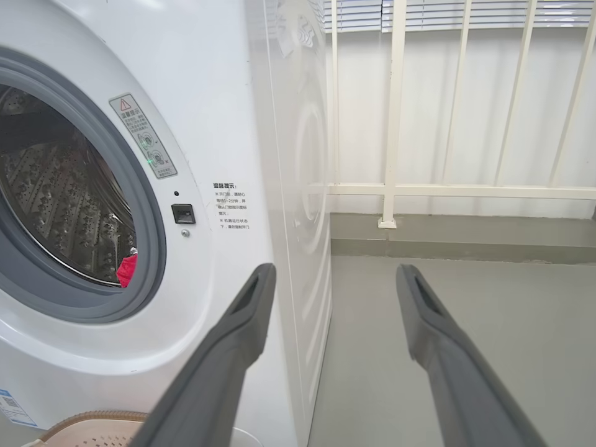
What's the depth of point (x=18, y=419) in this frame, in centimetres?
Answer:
58.7 centimetres from the camera.
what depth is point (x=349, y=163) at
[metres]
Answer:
Maybe 1.334 metres.
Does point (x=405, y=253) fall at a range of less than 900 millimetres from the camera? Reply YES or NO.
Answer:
NO
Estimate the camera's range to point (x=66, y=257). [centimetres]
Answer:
I'd estimate 54.4 centimetres.
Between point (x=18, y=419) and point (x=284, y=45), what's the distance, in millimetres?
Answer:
~827 millimetres
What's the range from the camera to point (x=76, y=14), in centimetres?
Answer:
Looks like 26.5 centimetres.
